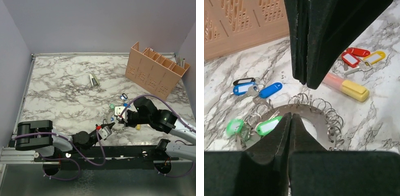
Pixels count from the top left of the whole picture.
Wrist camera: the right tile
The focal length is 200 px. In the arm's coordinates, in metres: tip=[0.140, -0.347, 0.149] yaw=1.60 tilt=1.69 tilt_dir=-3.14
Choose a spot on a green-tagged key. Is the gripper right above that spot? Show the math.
Green-tagged key: pixel (268, 126)
Spot straight below the gripper: (317, 188)
Error right in the image ≈ -0.073 m
Error up in the image ≈ 0.102 m
Image right, in the arm's axes = (cos(yaw), sin(yaw)) = (cos(1.60), sin(1.60)) = (-0.029, 1.000)
Image up, in the arm's axes = (-sin(yaw), cos(yaw)) = (-1.000, -0.029)
Move = error right × image right + error up × image up = -0.073 × (-0.029, 1.000) + 0.102 × (-1.000, -0.029) = (-0.100, -0.076) m
New position = tip + move = (0.140, -0.347) + (-0.100, -0.076) = (0.040, -0.423) m
Distance to move = √((-0.100)² + (-0.076)²) = 0.126 m
Lined up (within 0.02 m)? 0.126 ≥ 0.02, so no
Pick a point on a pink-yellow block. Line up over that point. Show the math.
Pink-yellow block: pixel (348, 86)
Spot straight below the gripper: (317, 188)
Error right in the image ≈ 0.063 m
Error up in the image ≈ 0.147 m
Image right, in the arm's axes = (cos(yaw), sin(yaw)) = (cos(1.60), sin(1.60)) = (-0.029, 1.000)
Image up, in the arm's axes = (-sin(yaw), cos(yaw)) = (-1.000, -0.029)
Move = error right × image right + error up × image up = 0.063 × (-0.029, 1.000) + 0.147 × (-1.000, -0.029) = (-0.149, 0.059) m
New position = tip + move = (0.140, -0.347) + (-0.149, 0.059) = (-0.009, -0.288) m
Distance to move = √((-0.149)² + 0.059²) = 0.160 m
Lined up already (within 0.02 m)? 0.160 ≥ 0.02, so no
